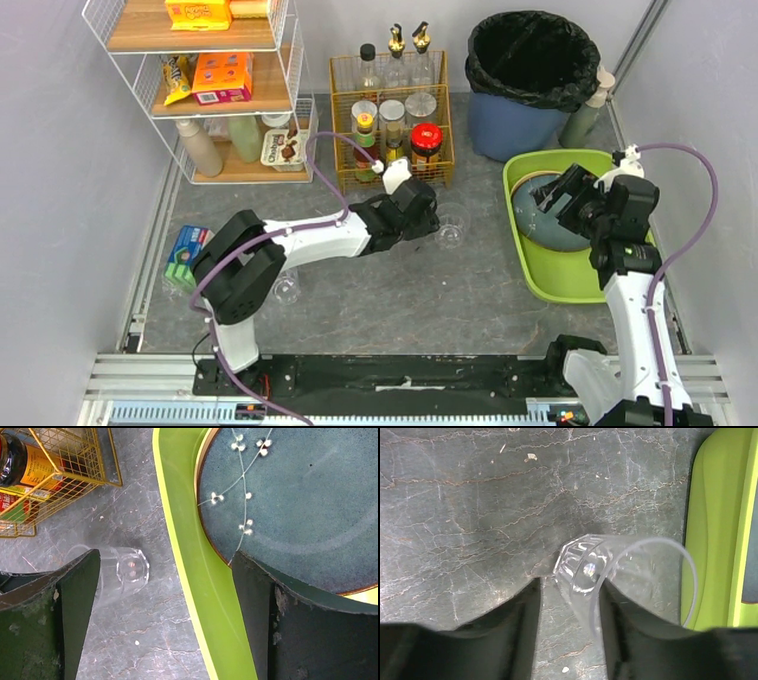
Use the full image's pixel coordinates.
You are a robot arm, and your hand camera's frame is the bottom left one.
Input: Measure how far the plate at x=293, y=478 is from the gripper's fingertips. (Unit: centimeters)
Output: about 17.3 centimeters
